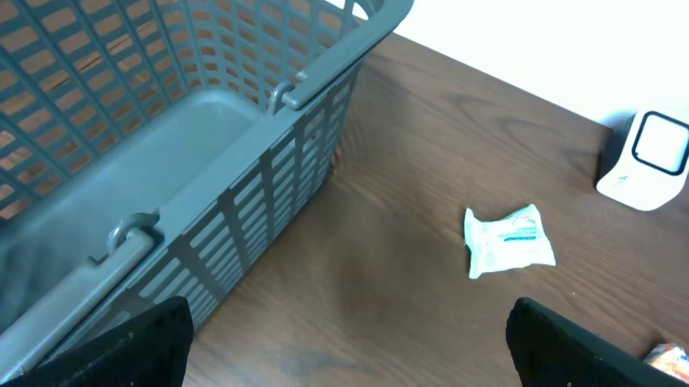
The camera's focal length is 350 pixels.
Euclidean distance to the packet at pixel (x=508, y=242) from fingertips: 0.39 m
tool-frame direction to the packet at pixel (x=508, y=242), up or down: down
